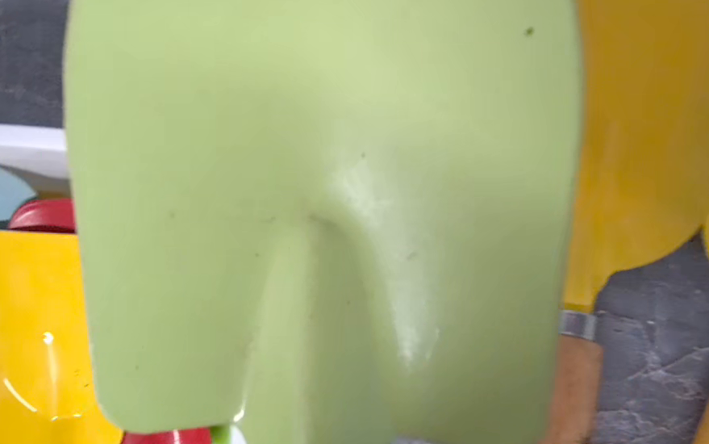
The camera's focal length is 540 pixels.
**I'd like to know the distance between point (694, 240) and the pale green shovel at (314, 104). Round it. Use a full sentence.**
Point (694, 240) and the pale green shovel at (314, 104) sit about 18 cm from each other.

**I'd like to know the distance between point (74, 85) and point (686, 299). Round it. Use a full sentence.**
Point (74, 85) and point (686, 299) sit about 20 cm from each other.

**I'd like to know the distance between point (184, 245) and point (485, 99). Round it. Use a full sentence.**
Point (184, 245) and point (485, 99) sit about 5 cm from each other.

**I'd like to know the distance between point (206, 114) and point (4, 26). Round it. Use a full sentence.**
Point (206, 114) and point (4, 26) sit about 21 cm from each other.

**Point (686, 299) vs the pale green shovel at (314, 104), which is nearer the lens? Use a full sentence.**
Depth-wise, of point (686, 299) and the pale green shovel at (314, 104), the nearer is the pale green shovel at (314, 104).

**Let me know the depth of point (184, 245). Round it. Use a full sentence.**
Seen from the camera, point (184, 245) lies at a depth of 8 cm.

